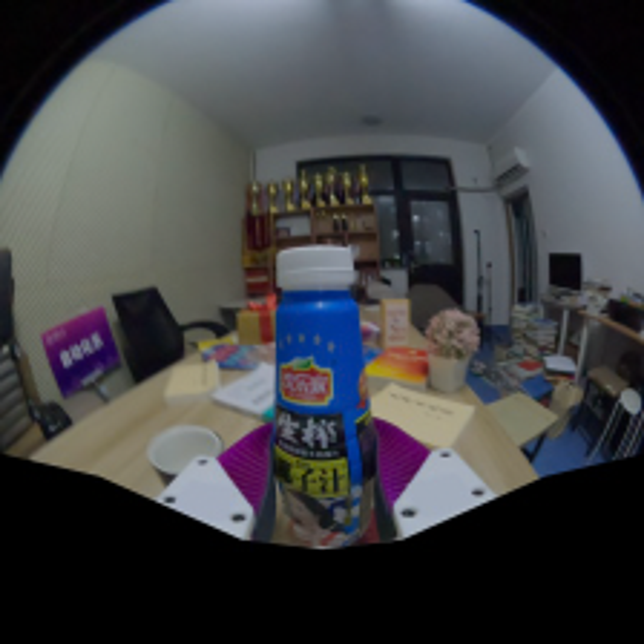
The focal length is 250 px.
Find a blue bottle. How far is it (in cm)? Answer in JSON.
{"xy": [323, 426], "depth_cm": 9.4}
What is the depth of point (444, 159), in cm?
280.9
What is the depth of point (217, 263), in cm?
265.7
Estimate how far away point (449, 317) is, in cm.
43.9
